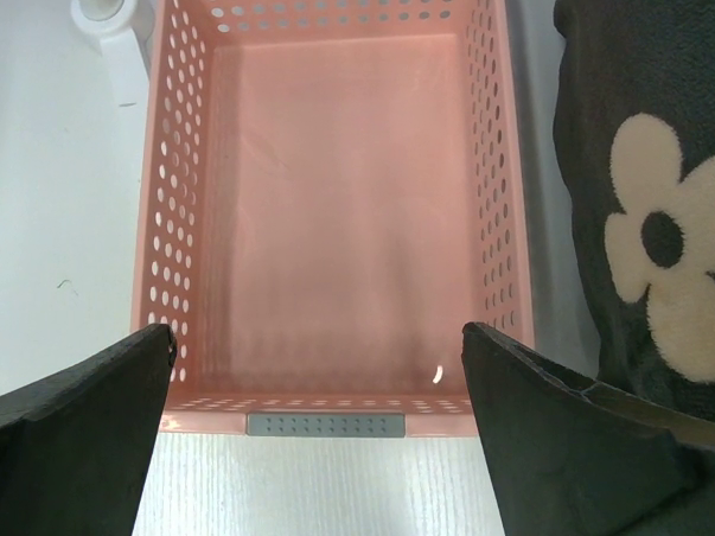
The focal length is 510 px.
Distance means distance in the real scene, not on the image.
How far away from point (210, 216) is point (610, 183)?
0.25 meters

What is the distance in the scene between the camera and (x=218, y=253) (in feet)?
1.17

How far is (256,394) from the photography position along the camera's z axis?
1.103 ft

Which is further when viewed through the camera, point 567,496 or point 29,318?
point 29,318

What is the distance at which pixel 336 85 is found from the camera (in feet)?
1.26

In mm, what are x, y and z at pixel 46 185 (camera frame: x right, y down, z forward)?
(-238, -63, 375)

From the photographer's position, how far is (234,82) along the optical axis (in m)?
0.39

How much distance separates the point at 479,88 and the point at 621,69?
0.13m

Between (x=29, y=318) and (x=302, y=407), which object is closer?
(x=302, y=407)

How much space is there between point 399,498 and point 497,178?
0.21 metres

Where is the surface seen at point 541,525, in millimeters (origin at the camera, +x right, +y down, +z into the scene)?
(35, 50, 100)

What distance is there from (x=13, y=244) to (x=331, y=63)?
27.5cm

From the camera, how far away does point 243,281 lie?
0.35 m

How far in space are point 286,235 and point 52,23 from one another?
27.4 centimetres

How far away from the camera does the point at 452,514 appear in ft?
1.05

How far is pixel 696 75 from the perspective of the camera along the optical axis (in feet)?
0.58

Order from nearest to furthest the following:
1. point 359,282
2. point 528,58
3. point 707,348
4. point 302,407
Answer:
point 707,348, point 302,407, point 359,282, point 528,58

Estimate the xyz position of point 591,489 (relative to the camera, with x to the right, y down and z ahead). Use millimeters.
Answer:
(36, 35, 82)

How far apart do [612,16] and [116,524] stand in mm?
256

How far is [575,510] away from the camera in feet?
0.29

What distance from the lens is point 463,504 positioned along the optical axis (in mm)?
322

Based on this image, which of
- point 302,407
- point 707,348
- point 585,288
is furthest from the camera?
point 585,288
